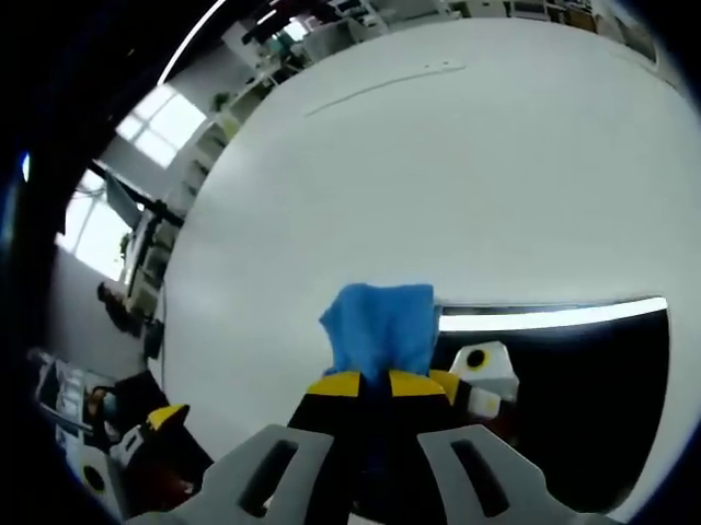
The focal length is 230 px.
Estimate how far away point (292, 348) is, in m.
0.176
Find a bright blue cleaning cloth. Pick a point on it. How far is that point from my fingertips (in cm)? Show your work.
Where the fingertips would meet: at (381, 360), depth: about 12.8 cm
Bright blue cleaning cloth: at (380, 328), depth: about 11.3 cm
Forward = object depth - fingertip depth = 11.3 - 12.8 = -1.5 cm
Right of the fingertips: about -0.2 cm
Down from the fingertips: about -2.4 cm
Distance = sqrt(forward^2 + right^2 + down^2) = sqrt((-1.5)^2 + (-0.2)^2 + (-2.4)^2) = 2.8 cm
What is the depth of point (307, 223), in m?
0.225
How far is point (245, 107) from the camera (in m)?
2.651
